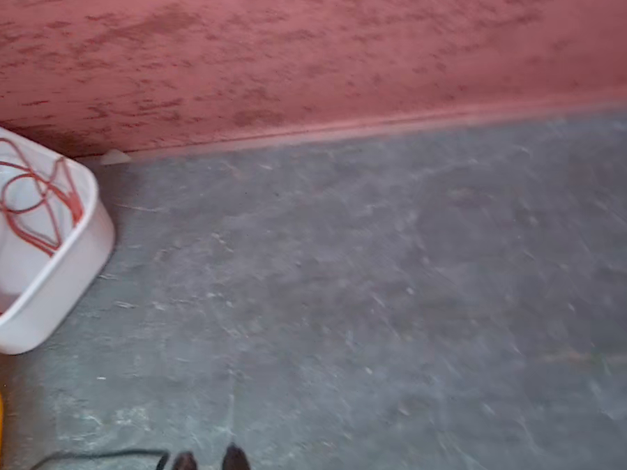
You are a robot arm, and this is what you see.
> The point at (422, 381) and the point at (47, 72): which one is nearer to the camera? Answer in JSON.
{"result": "point at (422, 381)"}
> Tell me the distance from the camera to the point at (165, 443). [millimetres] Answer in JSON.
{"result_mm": 315}
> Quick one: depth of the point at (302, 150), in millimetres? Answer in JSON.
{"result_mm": 438}
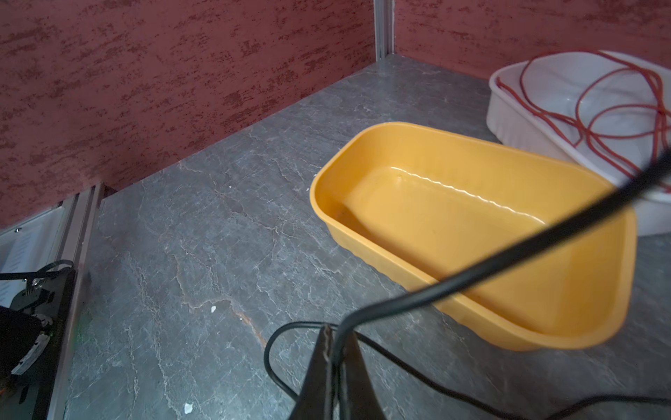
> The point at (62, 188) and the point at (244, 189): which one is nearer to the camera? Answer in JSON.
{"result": "point at (244, 189)"}
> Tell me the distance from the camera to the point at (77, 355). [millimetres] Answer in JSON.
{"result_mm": 258}
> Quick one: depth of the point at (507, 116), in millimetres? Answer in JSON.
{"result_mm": 293}
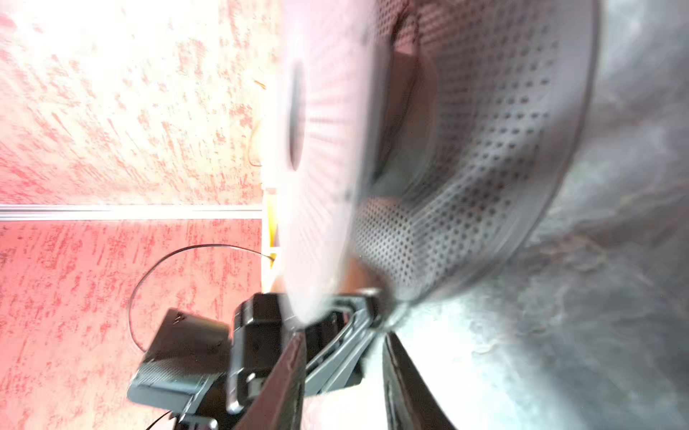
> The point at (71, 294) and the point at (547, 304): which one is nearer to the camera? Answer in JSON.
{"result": "point at (547, 304)"}
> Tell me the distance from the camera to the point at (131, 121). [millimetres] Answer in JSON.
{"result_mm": 533}
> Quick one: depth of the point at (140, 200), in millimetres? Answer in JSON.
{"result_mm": 790}
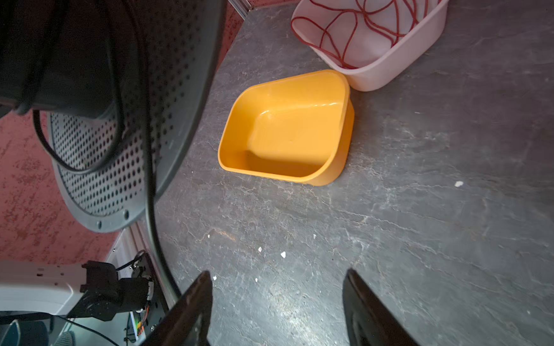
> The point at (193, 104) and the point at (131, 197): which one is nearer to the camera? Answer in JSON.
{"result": "point at (193, 104)"}
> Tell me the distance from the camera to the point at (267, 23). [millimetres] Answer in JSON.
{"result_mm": 576}
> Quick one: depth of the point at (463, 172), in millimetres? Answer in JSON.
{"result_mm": 240}
